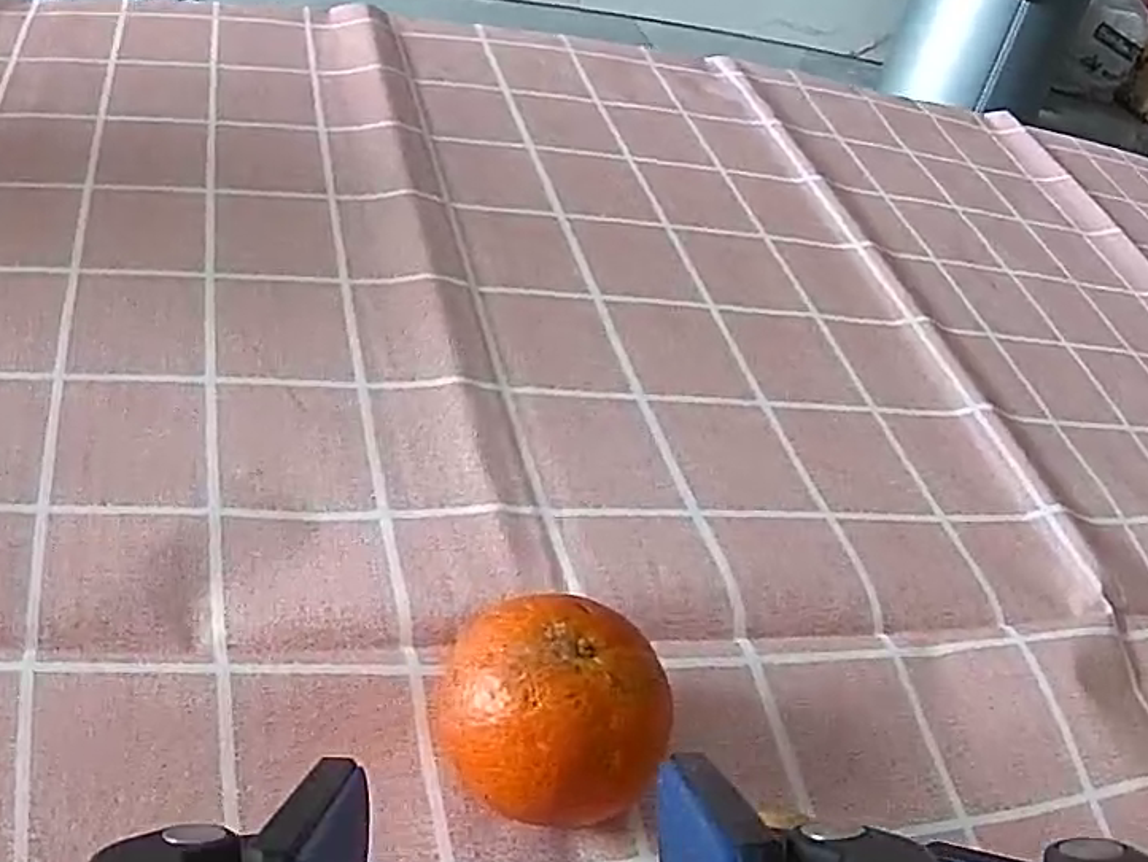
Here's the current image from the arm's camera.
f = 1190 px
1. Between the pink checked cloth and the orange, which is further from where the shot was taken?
The pink checked cloth
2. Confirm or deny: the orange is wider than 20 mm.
Yes
